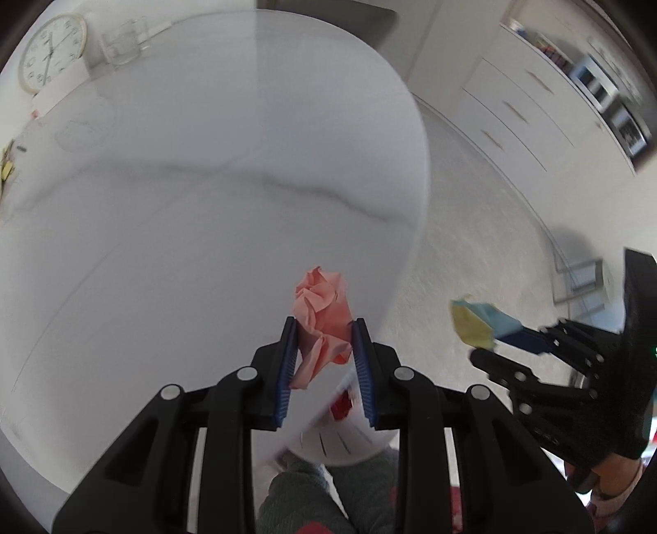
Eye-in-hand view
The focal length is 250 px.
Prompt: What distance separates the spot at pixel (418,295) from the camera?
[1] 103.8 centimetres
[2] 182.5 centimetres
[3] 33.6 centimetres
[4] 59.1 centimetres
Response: 1

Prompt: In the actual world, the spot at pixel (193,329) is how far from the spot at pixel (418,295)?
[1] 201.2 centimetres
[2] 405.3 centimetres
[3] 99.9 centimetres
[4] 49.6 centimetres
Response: 3

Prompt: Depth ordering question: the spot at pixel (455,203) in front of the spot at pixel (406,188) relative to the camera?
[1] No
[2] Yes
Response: 1

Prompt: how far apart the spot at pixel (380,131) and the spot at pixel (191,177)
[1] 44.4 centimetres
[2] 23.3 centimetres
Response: 2

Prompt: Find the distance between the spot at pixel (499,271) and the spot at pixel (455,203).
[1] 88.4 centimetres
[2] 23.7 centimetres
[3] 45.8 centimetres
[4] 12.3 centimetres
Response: 3

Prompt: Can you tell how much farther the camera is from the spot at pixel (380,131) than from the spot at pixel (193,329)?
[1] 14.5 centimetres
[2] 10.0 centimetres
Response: 2

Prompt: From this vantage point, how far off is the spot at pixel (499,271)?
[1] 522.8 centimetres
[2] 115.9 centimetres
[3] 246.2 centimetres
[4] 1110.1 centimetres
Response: 2

